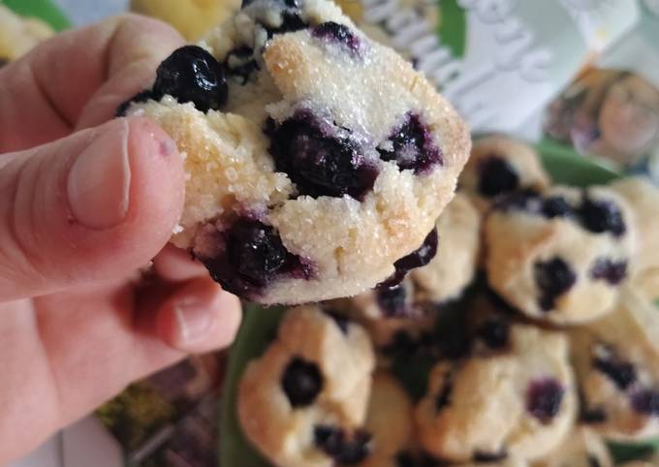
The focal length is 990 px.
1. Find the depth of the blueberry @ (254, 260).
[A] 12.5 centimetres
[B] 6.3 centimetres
A
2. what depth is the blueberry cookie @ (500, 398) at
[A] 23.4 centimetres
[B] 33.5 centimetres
A
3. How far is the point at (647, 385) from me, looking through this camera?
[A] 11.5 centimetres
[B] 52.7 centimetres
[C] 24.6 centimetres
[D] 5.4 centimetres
C
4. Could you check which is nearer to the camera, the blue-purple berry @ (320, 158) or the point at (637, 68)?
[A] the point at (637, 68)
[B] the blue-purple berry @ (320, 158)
B
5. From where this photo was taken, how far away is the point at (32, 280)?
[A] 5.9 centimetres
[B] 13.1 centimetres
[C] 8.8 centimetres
B
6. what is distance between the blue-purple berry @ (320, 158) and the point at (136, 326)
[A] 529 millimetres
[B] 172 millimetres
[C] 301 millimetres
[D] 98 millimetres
D
